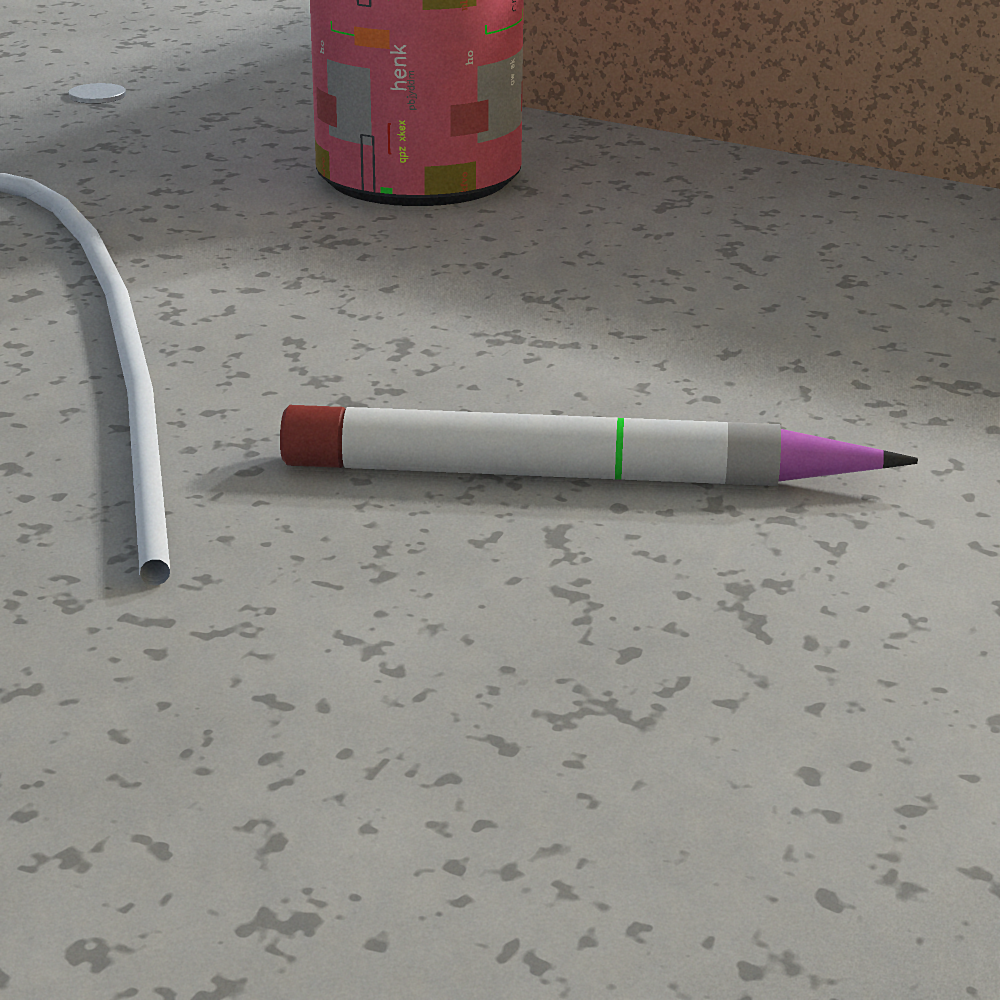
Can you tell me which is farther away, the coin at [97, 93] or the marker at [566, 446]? coin
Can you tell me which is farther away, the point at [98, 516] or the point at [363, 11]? point at [363, 11]
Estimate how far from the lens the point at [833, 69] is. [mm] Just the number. 642
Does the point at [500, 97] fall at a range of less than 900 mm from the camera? Yes.
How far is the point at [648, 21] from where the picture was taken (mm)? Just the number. 670
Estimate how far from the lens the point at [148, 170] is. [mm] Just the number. 639
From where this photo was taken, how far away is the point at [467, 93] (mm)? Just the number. 593
